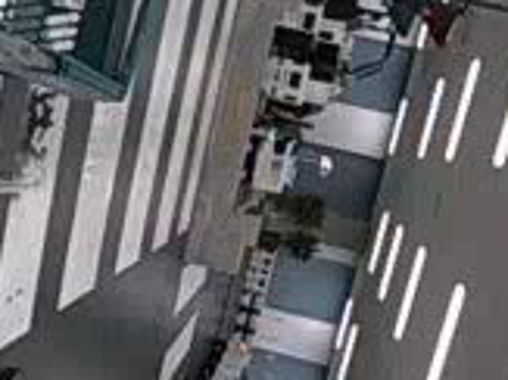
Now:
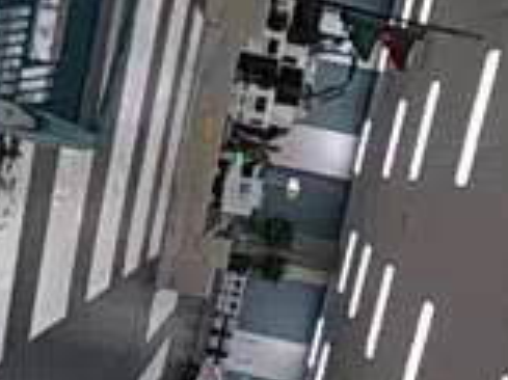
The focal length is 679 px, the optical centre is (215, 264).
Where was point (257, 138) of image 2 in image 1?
[290, 114]
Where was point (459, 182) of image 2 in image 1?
[497, 163]
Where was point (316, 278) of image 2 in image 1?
[346, 258]
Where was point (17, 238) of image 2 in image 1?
[47, 208]
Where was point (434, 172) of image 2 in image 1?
[471, 153]
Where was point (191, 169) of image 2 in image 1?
[223, 146]
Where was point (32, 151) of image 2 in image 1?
[64, 119]
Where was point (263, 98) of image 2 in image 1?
[297, 73]
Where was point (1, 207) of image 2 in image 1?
[32, 175]
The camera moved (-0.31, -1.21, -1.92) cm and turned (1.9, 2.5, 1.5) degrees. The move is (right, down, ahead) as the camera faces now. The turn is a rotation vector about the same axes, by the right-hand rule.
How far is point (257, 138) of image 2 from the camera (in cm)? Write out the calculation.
Match in image 1: (290, 114)
Lens distortion: small
Corrected for the turn = (290, 114) rotated by (-1.9, -2.5, -1.5) degrees = (256, 136)
Disparity in y = 136 − 138 = -2 px, too small to triangulate
Depth ≈ 1038.6 cm
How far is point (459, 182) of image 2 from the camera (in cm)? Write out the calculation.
Match in image 1: (497, 163)
Lens distortion: small
Corrected for the turn = (497, 163) rotated by (-1.9, -2.5, -1.5) degrees = (459, 181)
Disparity in y = 181 − 182 = -1 px, too small to triangulate
Depth ≈ 640.2 cm
